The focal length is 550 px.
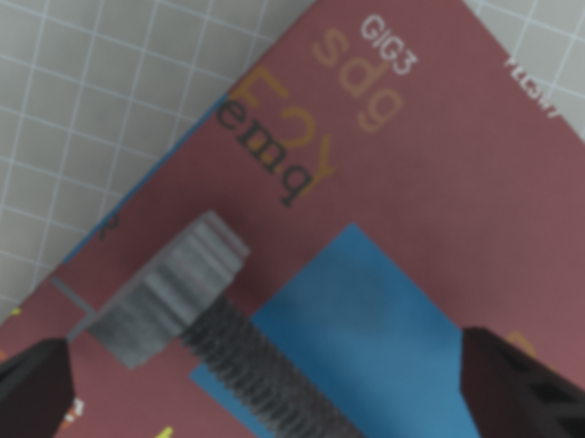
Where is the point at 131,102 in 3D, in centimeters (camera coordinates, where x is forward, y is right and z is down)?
(12.7, -3.7, -2.7)

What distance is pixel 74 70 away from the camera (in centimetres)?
12.6

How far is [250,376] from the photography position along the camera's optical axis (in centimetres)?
9.3

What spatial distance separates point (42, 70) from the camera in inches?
4.95

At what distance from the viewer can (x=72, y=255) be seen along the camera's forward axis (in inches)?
4.32

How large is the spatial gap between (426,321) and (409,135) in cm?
3.8

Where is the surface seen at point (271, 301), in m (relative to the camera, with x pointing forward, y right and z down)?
(0.111, -0.004, 0.017)

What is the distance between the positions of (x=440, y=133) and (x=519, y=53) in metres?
0.04

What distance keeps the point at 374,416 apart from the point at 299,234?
4.3 cm

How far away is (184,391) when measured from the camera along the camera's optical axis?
116mm

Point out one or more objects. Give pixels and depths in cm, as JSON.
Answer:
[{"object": "bolt", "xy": [259, 376], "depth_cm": 9.3}, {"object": "book", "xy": [365, 283], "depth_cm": 11.0}]

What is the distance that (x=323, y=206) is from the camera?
4.18 inches

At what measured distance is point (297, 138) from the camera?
0.338ft

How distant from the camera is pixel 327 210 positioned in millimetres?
106
